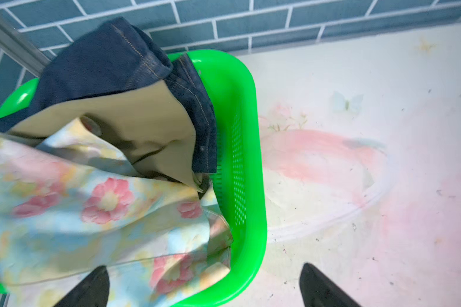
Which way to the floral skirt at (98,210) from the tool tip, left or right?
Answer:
Left
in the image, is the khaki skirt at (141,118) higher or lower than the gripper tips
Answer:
Higher
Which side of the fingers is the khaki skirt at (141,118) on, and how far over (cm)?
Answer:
Left by 7.2 centimeters
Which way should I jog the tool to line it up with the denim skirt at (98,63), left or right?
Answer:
Left
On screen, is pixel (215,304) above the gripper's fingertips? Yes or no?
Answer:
No
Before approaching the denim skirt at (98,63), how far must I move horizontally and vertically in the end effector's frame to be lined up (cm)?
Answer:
Left by 11.3 centimeters; up by 7.5 centimeters
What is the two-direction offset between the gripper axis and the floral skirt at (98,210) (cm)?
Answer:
Left by 10.3 centimeters; down by 4.6 centimeters
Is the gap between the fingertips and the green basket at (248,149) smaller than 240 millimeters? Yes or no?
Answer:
Yes
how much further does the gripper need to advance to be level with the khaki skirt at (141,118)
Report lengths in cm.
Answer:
Approximately 17.1 centimeters
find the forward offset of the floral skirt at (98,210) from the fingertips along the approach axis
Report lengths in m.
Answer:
Approximately 0.094 meters
